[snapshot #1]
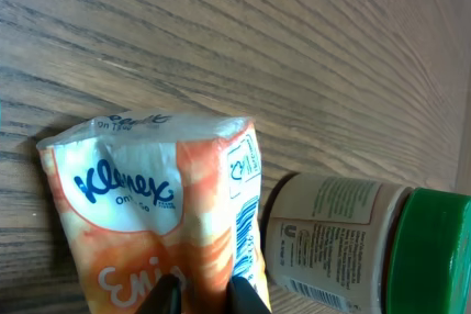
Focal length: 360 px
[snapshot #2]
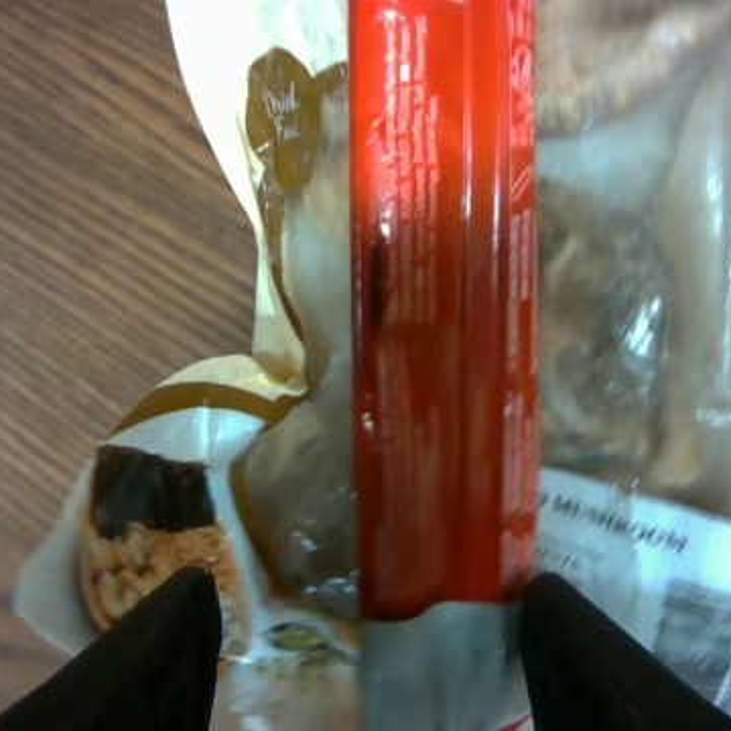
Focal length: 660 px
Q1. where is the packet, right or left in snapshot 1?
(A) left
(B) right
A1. (A)

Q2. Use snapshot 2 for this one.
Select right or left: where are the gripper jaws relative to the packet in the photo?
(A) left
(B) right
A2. (A)

